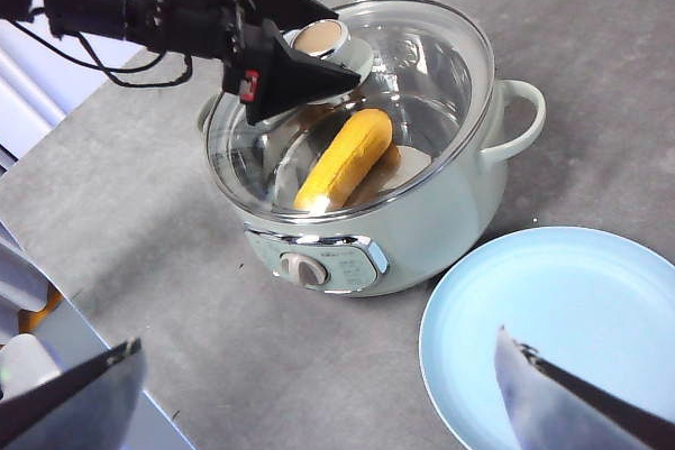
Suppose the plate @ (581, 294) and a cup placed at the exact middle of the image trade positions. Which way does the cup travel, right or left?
right
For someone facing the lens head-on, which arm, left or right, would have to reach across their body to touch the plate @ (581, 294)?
right
